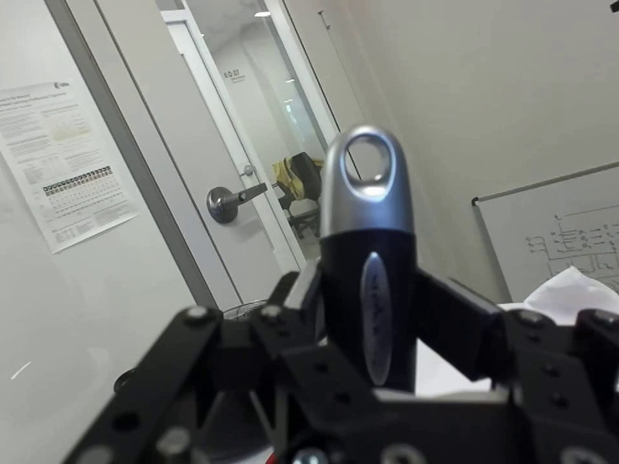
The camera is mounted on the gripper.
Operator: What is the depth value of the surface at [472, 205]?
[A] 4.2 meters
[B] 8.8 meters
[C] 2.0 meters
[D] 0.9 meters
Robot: C
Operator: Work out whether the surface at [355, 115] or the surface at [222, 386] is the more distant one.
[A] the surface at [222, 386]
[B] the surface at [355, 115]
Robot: B
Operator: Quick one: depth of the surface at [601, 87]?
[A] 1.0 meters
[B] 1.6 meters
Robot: B
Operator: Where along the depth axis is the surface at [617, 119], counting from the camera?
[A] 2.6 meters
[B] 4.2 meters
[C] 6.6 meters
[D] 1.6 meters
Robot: D
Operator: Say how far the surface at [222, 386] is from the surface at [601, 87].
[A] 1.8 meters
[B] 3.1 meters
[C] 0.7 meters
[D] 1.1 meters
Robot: A
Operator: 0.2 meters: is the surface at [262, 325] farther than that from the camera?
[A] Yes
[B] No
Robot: B
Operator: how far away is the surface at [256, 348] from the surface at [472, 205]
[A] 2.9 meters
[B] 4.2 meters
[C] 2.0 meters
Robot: C
